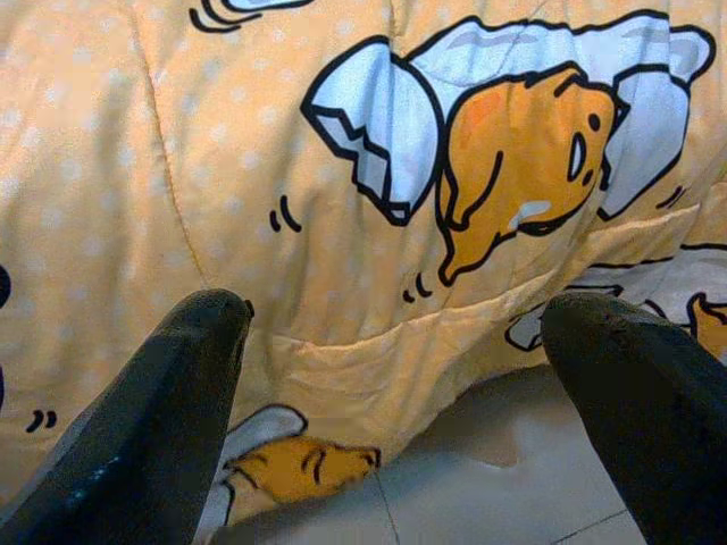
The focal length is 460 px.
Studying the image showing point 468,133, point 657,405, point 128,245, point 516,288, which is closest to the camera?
point 657,405

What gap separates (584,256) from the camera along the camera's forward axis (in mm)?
396

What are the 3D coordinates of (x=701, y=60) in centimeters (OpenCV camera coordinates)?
(25.6, -15.7, 34.7)

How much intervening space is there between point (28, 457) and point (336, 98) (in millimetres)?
311

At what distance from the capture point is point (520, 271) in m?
0.369

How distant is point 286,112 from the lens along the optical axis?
0.899 ft

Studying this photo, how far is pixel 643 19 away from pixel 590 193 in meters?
0.131

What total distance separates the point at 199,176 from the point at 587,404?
23.6 centimetres

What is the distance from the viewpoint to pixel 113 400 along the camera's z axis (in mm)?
63

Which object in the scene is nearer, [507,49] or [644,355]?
[644,355]

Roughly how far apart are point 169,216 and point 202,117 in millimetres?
60

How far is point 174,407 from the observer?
0.066 meters

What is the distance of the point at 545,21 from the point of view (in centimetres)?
32.7

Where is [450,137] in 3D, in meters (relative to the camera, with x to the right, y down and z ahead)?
(0.058, -0.087, 0.305)

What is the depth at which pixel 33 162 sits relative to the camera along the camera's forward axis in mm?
244

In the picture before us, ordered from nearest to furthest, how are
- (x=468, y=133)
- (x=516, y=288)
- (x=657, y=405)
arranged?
(x=657, y=405), (x=468, y=133), (x=516, y=288)

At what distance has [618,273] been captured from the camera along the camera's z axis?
0.445 m

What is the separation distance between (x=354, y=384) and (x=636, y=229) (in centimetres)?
27.5

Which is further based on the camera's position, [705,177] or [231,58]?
[705,177]

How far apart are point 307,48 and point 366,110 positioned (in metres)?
0.054

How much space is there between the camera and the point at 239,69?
277 mm

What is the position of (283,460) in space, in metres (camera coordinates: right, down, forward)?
(-0.074, 0.178, 0.430)
